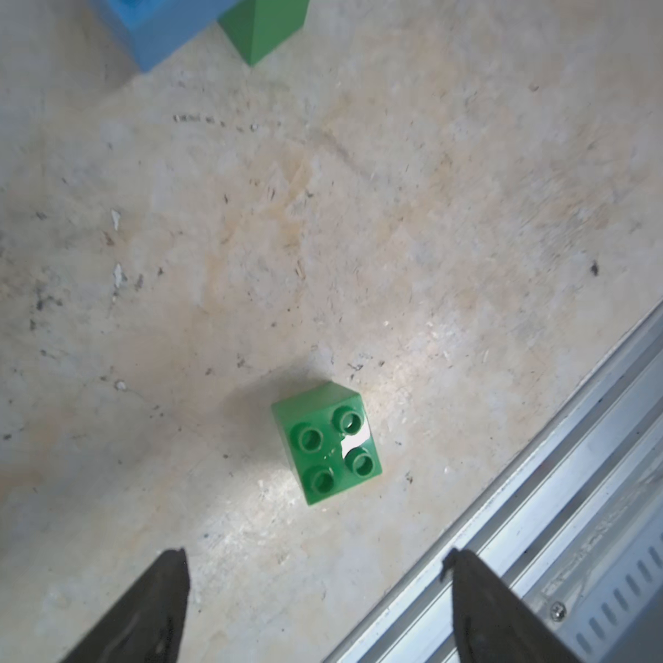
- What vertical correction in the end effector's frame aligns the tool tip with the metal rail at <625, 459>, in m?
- 0.065 m down
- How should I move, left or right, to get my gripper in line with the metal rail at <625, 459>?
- right
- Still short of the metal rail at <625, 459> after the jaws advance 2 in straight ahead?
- yes
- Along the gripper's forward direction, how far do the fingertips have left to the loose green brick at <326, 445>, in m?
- roughly 0.042 m
